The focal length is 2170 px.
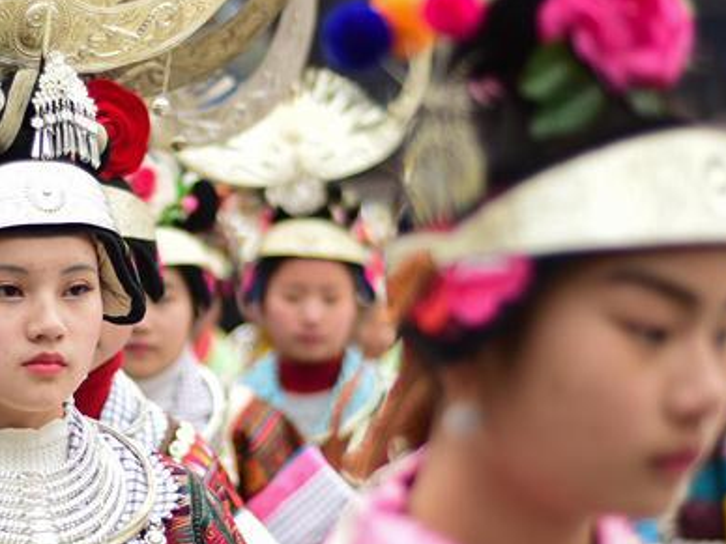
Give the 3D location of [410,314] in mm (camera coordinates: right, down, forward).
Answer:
(53, 47, 2391)

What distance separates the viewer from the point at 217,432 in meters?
6.53

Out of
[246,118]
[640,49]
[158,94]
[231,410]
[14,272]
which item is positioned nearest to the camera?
[640,49]

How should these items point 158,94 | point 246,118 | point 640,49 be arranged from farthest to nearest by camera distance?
point 246,118
point 158,94
point 640,49

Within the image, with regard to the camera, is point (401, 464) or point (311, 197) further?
point (311, 197)

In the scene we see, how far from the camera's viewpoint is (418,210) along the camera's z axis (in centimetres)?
246

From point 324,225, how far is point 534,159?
5.35 meters

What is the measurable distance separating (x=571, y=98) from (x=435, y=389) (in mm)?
433

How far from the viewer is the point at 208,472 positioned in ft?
16.6

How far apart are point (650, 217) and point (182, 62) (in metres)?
2.60

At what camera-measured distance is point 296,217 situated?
760cm

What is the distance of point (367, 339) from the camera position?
27.1 feet

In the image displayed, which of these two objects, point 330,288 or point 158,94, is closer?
point 158,94

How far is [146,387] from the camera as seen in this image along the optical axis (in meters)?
6.57

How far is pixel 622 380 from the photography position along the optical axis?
87.1 inches

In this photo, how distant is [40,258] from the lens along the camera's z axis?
380 centimetres

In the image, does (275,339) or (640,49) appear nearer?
(640,49)

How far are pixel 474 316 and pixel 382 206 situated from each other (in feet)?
26.2

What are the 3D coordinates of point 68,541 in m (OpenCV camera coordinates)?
(-0.51, 0.46, 3.72)

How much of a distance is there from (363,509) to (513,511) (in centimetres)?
17

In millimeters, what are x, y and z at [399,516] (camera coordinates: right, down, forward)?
(40, 270, 2385)

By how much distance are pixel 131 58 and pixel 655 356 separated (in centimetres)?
224

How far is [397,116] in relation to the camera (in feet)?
20.8
